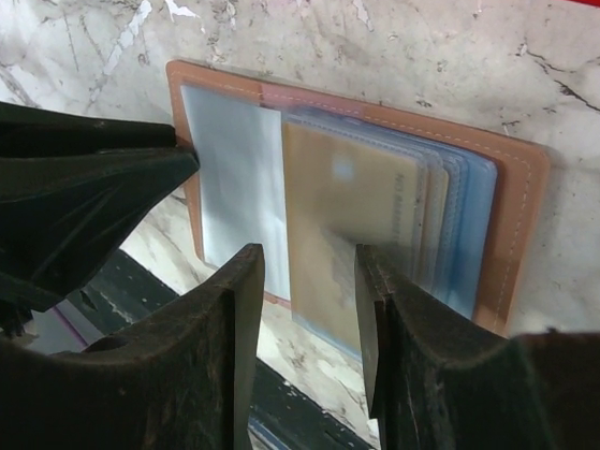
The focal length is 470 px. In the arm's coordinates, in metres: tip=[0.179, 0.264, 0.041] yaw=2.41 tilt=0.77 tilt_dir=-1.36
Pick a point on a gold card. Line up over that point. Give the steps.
Gold card: pixel (355, 187)
Going straight down, the gripper lands at: (348, 227)
Gap right in the picture ≈ 0.003 m
Gap up in the picture ≈ 0.018 m
Picture right, in the arm's axes = (cos(yaw), sin(yaw)) = (cos(2.41), sin(2.41)) = (-0.744, 0.668)
Picture up, in the arm's axes = (-sin(yaw), cos(yaw)) = (-0.668, -0.744)
Move = gap right * picture right + gap up * picture up = 0.003 * (-0.744, 0.668) + 0.018 * (-0.668, -0.744) = (-0.014, -0.011) m
New position = tip + move = (0.179, 0.264) + (-0.014, -0.011) = (0.165, 0.253) m
Distance to move = sqrt((-0.014)^2 + (-0.011)^2) = 0.018 m
Already lined up (within 0.02 m)? 0.018 < 0.02, so yes
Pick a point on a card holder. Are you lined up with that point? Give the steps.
Card holder: pixel (520, 159)
Going straight down, the gripper lands at: (348, 227)
Gap right in the picture ≈ 0.051 m
Gap up in the picture ≈ 0.035 m
Picture right, in the arm's axes = (cos(yaw), sin(yaw)) = (cos(2.41), sin(2.41)) = (-0.744, 0.668)
Picture up, in the arm's axes = (-sin(yaw), cos(yaw)) = (-0.668, -0.744)
Move = gap right * picture right + gap up * picture up = 0.051 * (-0.744, 0.668) + 0.035 * (-0.668, -0.744) = (-0.061, 0.008) m
New position = tip + move = (0.179, 0.264) + (-0.061, 0.008) = (0.118, 0.272) m
Distance to move = sqrt((-0.061)^2 + 0.008^2) = 0.062 m
Lined up (within 0.02 m)? 0.062 >= 0.02, so no
